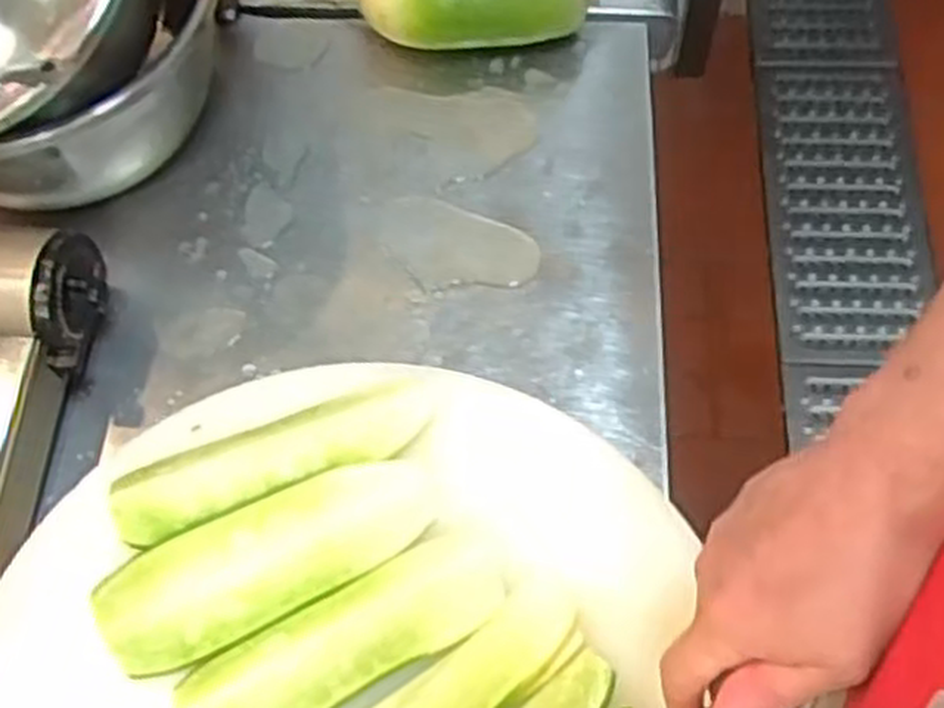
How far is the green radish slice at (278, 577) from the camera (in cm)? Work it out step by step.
Opposite edges: (103, 641), (429, 479)
Actual size ~ 19.2 cm
Size in the image = sqrt((429 - 103)**2 + (641 - 479)**2) = 364 px
Focal length ~ 1010 px
Distance from the camera = focal length * actual size / size in the image = 1010 * 19.2 / 364 = 53.3 cm
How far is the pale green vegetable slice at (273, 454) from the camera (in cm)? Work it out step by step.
Opposite edges: (112, 518), (436, 398)
Actual size ~ 19.0 cm
Size in the image = sqrt((436 - 112)**2 + (518 - 398)**2) = 346 px
Distance from the camera = focal length * actual size / size in the image = 1010 * 19.0 / 346 = 55.5 cm
